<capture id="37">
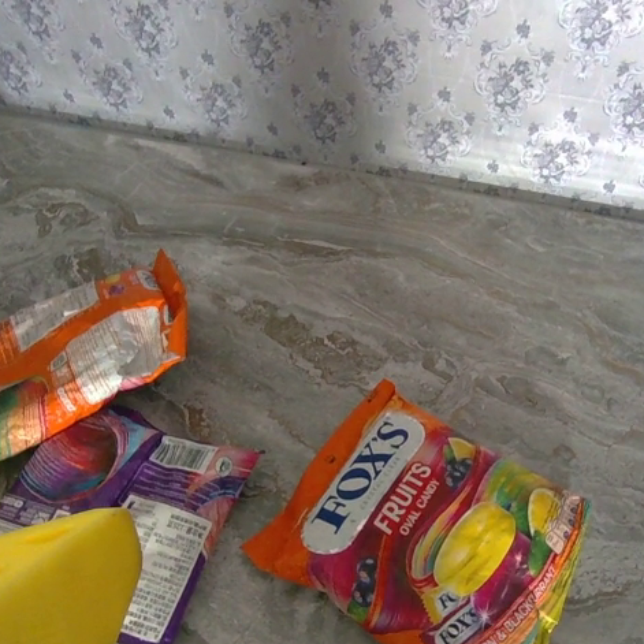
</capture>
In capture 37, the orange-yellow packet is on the right.
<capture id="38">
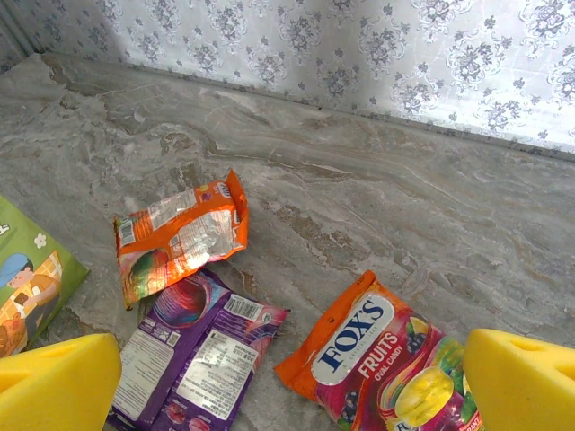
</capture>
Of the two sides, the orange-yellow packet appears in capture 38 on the right.
